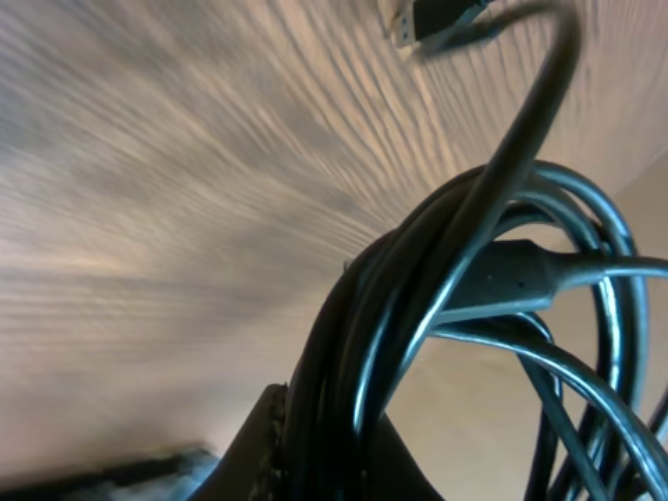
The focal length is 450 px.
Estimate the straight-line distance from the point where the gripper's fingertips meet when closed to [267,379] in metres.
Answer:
0.35

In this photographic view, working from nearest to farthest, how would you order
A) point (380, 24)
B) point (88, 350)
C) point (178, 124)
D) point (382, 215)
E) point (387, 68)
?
point (178, 124) → point (380, 24) → point (387, 68) → point (88, 350) → point (382, 215)

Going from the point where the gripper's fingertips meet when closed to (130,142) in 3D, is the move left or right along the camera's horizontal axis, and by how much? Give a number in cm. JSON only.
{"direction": "left", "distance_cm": 7.2}

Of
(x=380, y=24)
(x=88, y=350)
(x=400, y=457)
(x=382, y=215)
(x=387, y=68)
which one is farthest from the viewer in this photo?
(x=382, y=215)

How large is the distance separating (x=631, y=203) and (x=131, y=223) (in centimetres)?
76.7

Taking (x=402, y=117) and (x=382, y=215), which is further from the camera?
(x=382, y=215)

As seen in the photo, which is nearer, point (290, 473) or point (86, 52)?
point (290, 473)

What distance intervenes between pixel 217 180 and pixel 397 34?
0.338 feet

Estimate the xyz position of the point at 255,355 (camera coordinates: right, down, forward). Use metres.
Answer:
(-0.065, 0.086, 0.370)

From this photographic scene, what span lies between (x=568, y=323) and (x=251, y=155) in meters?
0.67

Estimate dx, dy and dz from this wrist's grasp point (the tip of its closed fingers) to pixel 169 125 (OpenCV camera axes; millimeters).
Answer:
(-60, -81, 73)

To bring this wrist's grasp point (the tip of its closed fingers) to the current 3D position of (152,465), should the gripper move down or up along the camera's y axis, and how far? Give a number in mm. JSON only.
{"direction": "down", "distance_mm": 162}

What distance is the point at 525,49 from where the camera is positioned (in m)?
0.27

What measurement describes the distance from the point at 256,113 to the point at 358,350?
13.8 centimetres

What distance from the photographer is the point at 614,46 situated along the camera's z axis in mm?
331

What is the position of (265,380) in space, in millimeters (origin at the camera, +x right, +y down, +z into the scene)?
(-65, 123, 427)

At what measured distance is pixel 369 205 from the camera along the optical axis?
11.73 inches

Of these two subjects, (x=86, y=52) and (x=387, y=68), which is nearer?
(x=86, y=52)

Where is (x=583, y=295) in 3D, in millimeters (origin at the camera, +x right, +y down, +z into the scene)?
(394, 71, 715)

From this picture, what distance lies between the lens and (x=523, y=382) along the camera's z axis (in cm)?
72.6

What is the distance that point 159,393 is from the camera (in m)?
0.32

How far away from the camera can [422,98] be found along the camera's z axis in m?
0.24

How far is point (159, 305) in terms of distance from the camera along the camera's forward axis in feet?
0.81

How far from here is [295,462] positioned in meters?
0.07

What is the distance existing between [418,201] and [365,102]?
12.6 centimetres

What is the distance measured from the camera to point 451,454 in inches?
29.67

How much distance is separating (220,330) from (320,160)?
0.465 feet
